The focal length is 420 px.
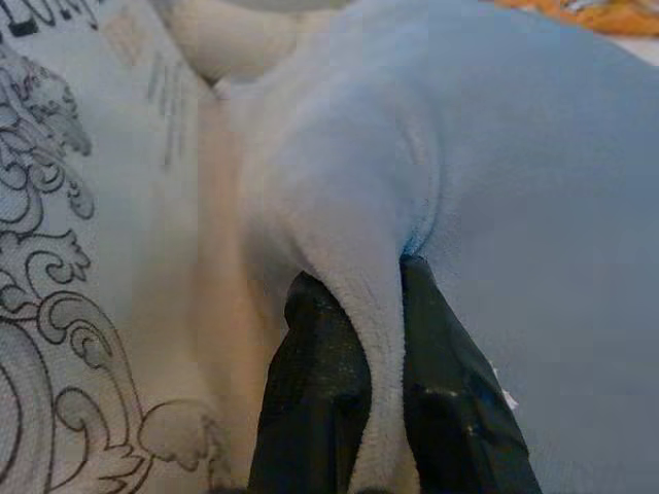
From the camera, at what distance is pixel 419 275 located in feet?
0.244

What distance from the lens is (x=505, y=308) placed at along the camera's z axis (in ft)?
0.326

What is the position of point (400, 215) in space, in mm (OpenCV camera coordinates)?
(14, -7, 89)

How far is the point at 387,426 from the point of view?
63mm

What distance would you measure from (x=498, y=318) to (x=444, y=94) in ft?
0.209

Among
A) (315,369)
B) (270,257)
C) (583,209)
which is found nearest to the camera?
(315,369)

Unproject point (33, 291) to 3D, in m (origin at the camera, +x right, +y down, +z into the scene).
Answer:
(-0.088, 0.012, 0.122)

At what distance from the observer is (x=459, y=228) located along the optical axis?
0.341 ft

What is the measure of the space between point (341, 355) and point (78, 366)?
104 millimetres

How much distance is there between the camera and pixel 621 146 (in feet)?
0.388

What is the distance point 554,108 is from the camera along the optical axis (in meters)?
0.121

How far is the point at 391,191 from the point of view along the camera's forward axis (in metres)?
0.091

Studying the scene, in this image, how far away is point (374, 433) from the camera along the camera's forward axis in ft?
0.204

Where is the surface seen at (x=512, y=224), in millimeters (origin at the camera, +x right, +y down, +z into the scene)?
(46, -6, 108)

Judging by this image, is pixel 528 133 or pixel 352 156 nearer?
pixel 352 156

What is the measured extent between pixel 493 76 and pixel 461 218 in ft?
0.159

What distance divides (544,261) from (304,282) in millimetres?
67

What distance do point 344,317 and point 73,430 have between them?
0.312ft

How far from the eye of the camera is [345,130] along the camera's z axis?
100mm

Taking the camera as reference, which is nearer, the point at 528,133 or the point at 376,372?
the point at 376,372

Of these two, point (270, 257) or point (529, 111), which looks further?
point (529, 111)

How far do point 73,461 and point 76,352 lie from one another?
0.109 feet

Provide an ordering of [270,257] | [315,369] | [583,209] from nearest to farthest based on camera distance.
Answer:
[315,369], [270,257], [583,209]
